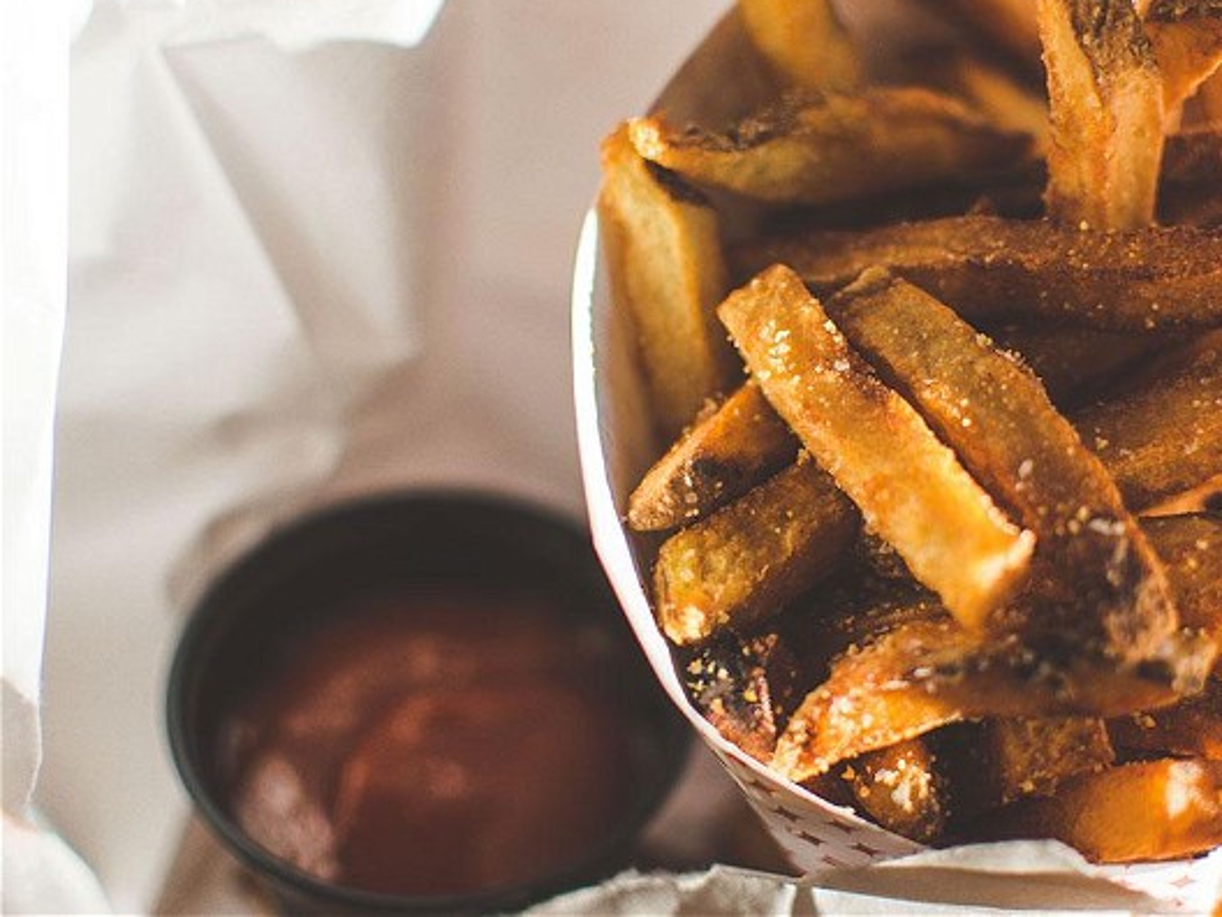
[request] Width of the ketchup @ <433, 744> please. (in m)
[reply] 0.055
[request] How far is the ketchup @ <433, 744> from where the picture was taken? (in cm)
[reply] 32.9
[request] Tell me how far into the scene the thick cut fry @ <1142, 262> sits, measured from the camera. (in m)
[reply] 0.257
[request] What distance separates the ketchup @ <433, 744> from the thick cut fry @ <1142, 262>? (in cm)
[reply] 12.9
